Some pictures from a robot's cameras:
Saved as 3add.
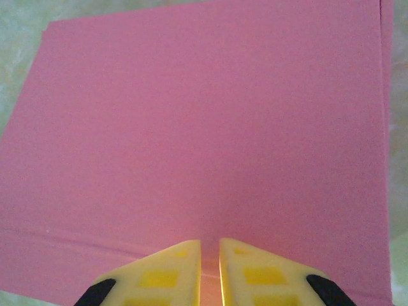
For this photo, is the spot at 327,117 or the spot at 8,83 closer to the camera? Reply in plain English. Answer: I'd say the spot at 327,117.
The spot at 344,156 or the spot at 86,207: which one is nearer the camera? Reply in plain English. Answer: The spot at 344,156 is the nearer one.
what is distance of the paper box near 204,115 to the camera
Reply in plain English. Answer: Roughly 160 mm from the viewpoint.
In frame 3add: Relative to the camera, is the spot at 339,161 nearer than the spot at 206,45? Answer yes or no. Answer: Yes.
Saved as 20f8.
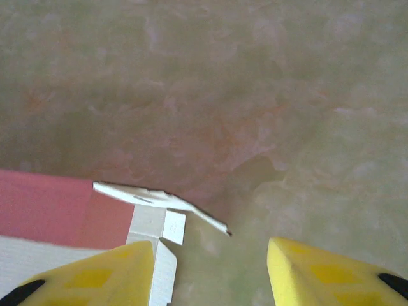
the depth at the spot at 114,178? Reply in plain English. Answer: It's 235 mm away.
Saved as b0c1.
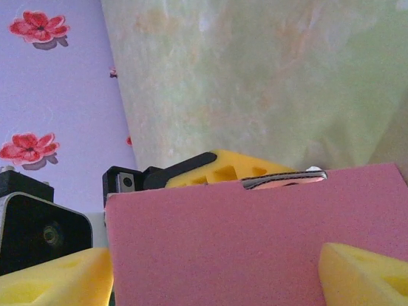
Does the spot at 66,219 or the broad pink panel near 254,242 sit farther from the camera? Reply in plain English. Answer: The farther one is the spot at 66,219.
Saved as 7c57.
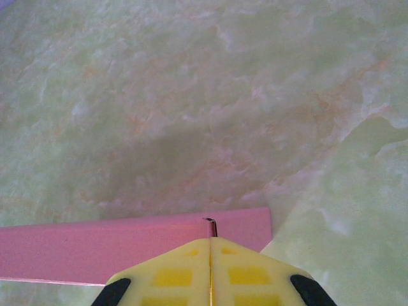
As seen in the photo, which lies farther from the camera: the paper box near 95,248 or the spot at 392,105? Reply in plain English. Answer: It's the spot at 392,105.
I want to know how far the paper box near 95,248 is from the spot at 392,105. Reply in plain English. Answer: I get 234 mm.
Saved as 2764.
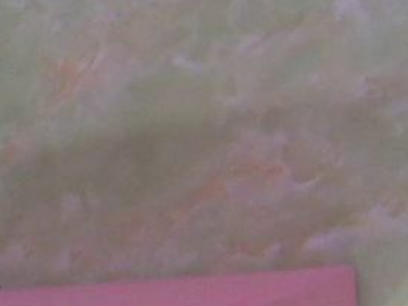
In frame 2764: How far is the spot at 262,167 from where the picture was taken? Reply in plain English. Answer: That's 244 mm.
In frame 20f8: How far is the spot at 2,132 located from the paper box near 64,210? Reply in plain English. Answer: My estimate is 222 mm.
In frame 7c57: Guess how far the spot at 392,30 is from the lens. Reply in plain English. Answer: I'd estimate 207 mm.
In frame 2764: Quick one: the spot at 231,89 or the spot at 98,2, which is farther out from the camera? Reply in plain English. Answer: The farther one is the spot at 98,2.
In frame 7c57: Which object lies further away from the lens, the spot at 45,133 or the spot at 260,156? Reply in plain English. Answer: Farther: the spot at 45,133
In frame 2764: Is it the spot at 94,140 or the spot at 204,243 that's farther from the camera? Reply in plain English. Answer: Probably the spot at 94,140.
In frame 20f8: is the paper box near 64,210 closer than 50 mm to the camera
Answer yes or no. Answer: No.
